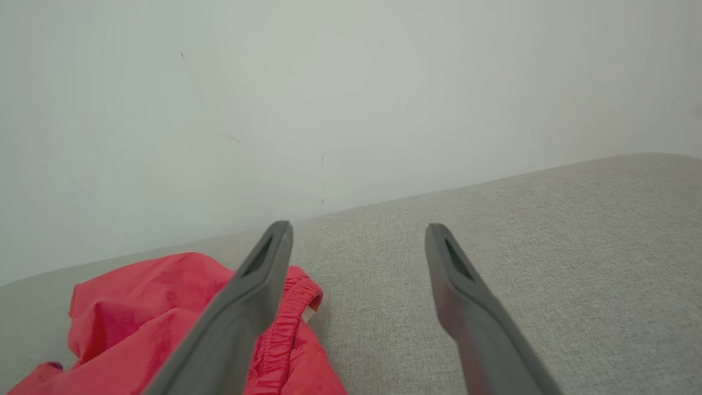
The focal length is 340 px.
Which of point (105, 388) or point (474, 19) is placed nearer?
point (105, 388)

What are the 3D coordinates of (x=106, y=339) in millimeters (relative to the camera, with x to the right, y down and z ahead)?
(-175, 102, 247)

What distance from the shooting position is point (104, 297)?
25.6 cm

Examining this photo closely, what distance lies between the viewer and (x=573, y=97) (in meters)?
0.577

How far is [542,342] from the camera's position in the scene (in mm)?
190

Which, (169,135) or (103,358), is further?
(169,135)

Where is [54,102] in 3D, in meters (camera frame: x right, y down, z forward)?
(-0.556, -0.179, 0.625)

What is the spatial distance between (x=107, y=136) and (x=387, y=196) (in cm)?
55.5

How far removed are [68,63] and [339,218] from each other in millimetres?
591

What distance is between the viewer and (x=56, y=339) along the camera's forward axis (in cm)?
31.9

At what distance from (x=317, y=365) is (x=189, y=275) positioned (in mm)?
171

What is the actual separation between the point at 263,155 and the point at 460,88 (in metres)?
0.383

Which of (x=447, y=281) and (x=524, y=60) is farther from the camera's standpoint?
(x=524, y=60)

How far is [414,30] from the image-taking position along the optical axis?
21.28 inches

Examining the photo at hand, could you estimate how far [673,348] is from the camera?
16.4 cm

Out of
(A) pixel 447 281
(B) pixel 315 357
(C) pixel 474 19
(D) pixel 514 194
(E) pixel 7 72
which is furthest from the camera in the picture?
(E) pixel 7 72

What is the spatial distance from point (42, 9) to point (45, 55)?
0.078m

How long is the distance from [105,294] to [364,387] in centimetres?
22.0

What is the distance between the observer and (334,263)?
0.310 meters

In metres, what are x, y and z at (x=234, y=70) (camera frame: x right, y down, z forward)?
(-0.203, -0.220, 0.585)

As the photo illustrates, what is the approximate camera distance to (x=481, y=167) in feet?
2.136

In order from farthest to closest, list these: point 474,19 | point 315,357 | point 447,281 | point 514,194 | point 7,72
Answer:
point 7,72 > point 474,19 > point 514,194 > point 315,357 > point 447,281

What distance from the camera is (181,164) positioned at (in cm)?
67.4
